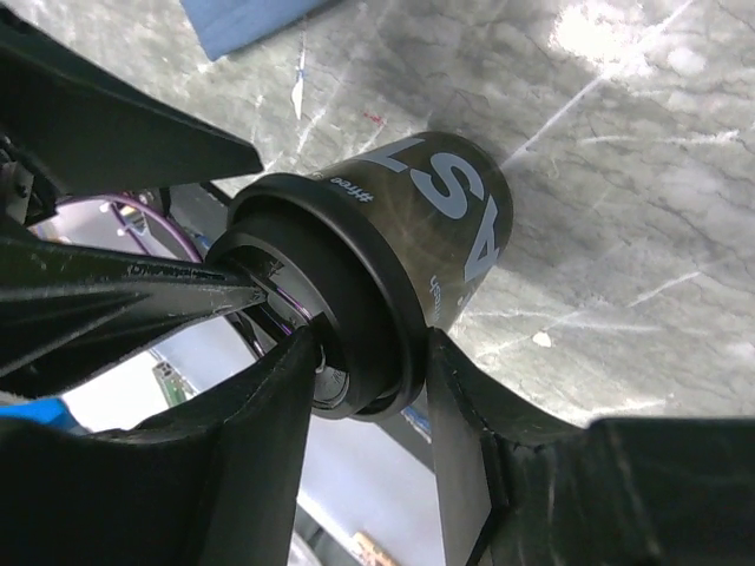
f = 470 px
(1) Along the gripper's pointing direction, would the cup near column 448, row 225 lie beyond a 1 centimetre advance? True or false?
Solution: true
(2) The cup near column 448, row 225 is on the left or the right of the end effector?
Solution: right
